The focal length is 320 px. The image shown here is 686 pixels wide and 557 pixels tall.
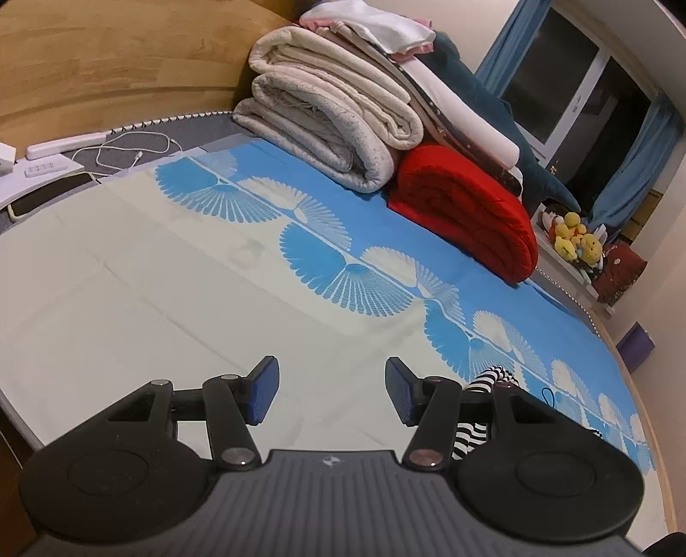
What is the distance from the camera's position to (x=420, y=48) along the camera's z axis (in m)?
0.82

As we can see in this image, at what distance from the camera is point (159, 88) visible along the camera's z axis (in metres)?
0.61

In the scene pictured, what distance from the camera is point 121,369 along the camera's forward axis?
0.849 ft

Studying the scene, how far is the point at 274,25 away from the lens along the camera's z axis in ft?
2.65

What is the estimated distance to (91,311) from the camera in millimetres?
281

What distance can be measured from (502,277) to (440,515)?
1.12m

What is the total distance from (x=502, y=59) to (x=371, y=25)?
4.106 ft

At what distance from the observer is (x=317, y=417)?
1.093ft

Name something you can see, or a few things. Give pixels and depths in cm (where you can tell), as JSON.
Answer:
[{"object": "curved light-wood headboard", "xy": [108, 64], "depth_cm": 41.0}, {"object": "wide bed", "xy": [140, 274], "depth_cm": 35.4}, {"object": "folded beige fleece blanket", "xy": [326, 125], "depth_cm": 86.5}, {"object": "dark window", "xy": [570, 85]}, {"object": "white charging cable", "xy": [129, 150]}, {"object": "rolled red blanket", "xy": [466, 209], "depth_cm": 89.8}]

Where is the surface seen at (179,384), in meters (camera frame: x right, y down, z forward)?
(-0.156, 0.099, 0.284)

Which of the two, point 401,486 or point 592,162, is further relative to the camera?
point 592,162

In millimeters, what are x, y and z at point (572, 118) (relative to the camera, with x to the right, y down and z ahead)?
(1758, -1239, 1616)

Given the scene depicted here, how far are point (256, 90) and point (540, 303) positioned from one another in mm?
1262

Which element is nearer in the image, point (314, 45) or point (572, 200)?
point (314, 45)

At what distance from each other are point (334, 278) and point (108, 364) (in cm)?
38.2

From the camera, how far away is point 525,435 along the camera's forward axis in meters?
0.06

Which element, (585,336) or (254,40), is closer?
(254,40)

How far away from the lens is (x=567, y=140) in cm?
172.1
